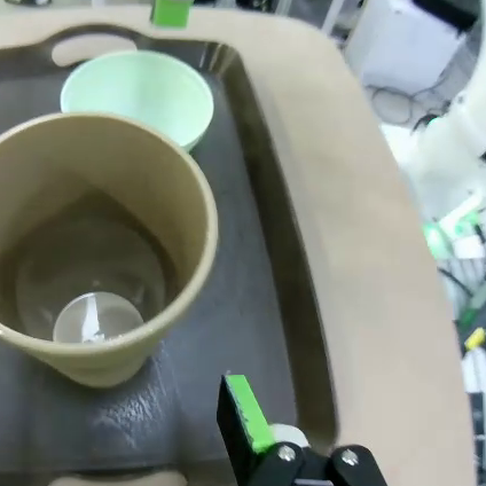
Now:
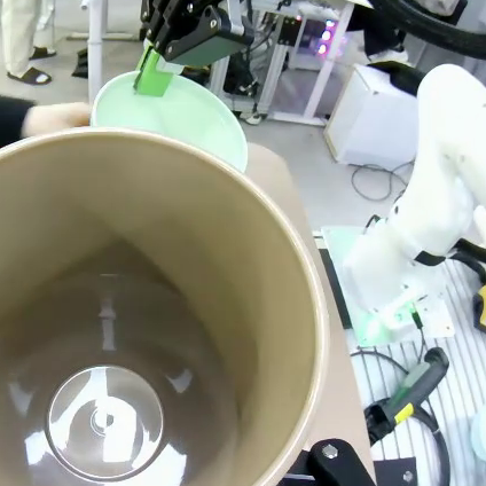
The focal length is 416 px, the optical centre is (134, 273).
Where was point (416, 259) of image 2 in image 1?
[484, 157]
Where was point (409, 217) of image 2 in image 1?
[480, 105]
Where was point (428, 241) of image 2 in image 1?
out of view
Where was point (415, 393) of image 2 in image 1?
[483, 316]
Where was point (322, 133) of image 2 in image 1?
[341, 52]
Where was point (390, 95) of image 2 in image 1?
[412, 15]
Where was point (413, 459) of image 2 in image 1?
[480, 394]
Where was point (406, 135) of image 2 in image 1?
[428, 59]
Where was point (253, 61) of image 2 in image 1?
out of view
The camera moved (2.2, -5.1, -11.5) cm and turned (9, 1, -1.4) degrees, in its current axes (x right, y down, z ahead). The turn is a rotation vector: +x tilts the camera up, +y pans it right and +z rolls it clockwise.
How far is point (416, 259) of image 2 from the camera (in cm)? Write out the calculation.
Match in image 1: (484, 157)
Lens distortion: too large to triangulate
Estimated depth: about 50.5 cm
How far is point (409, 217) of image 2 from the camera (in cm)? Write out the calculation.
Match in image 1: (480, 105)
Lens distortion: too large to triangulate
Estimated depth: about 49.2 cm
